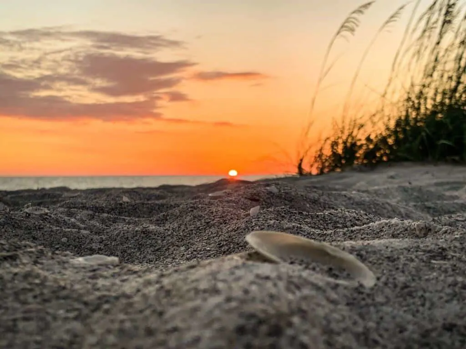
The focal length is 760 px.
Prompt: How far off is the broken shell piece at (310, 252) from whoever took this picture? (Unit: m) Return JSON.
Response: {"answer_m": 0.258}

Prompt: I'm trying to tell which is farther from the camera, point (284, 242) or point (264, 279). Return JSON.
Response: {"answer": "point (284, 242)"}

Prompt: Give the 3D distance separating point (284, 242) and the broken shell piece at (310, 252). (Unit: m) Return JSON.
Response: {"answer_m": 0.010}

